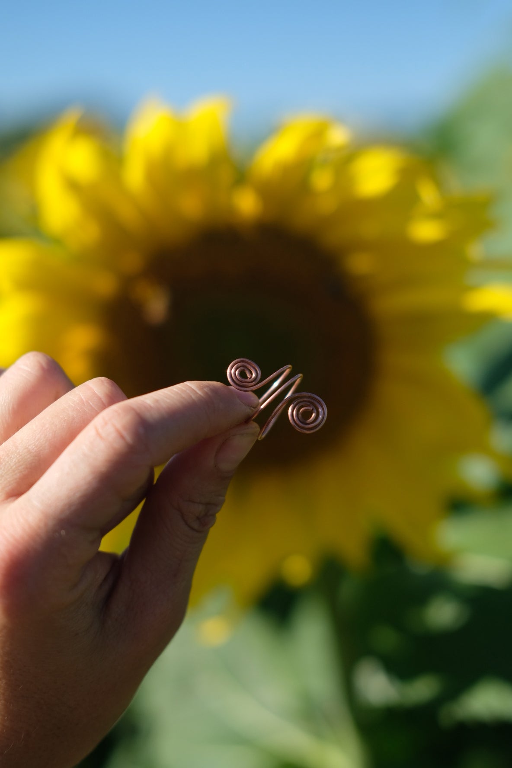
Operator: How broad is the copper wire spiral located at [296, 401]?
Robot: 3.2 centimetres
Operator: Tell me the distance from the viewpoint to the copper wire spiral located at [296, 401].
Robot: 34.6 centimetres
